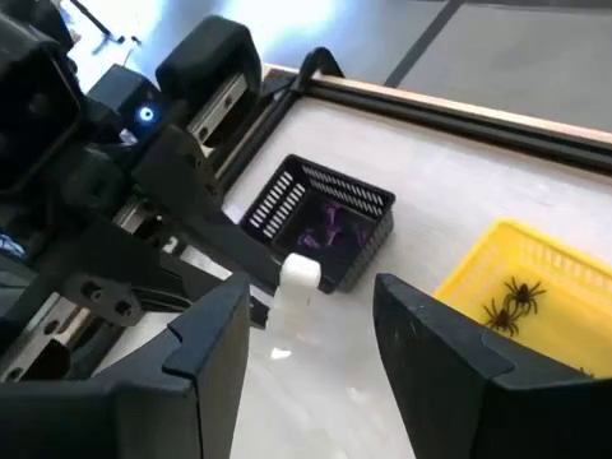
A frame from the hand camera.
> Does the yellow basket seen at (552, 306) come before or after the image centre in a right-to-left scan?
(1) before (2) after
1
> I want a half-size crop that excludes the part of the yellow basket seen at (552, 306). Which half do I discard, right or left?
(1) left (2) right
2
